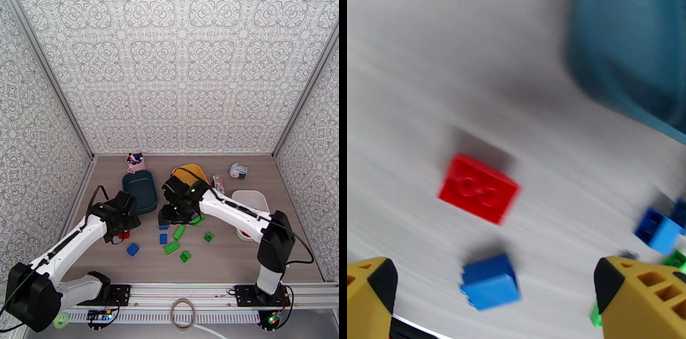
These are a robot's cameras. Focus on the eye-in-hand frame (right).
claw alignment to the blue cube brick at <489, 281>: left: 0.1 cm, down: 6.7 cm
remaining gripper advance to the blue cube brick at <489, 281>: 4.5 cm
